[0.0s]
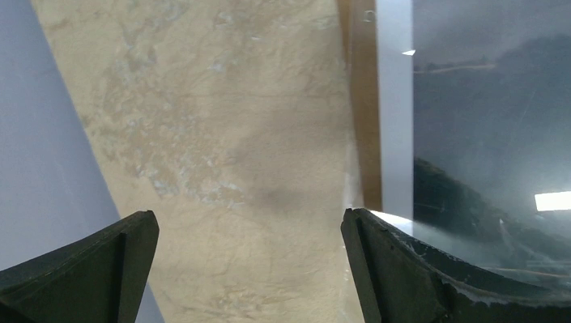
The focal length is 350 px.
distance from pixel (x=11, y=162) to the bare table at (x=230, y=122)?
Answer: 17.4 centimeters
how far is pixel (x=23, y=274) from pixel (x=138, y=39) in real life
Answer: 15.0 centimeters
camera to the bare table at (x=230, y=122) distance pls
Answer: 18.2 centimeters
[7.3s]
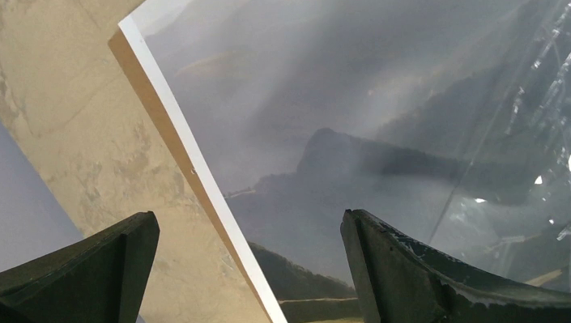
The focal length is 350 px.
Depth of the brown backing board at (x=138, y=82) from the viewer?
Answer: 21.7 centimeters
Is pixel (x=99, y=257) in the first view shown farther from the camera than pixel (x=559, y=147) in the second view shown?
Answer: Nope
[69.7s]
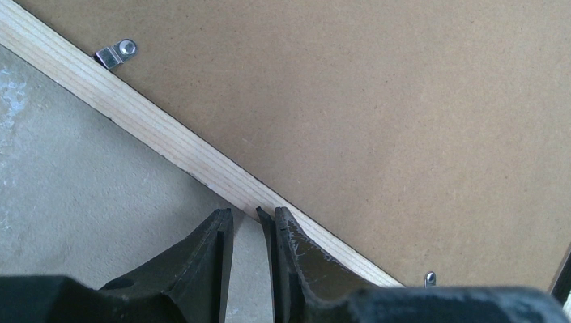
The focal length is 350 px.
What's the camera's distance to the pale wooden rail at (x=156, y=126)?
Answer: 13.4 centimeters
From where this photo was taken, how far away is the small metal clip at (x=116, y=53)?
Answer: 13.4 centimeters
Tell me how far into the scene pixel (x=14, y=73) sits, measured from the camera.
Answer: 12.7 centimeters
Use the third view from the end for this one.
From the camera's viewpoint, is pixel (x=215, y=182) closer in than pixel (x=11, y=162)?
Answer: Yep
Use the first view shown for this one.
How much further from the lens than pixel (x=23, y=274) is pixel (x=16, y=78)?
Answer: 16.9 centimeters
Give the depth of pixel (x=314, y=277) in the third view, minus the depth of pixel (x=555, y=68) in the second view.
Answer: -4.1 centimeters
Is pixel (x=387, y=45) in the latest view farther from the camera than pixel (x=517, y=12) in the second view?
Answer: Yep
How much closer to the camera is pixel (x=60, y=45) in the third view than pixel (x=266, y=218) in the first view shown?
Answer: 7.5 centimeters
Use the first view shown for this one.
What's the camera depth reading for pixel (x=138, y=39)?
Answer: 18.9 centimeters
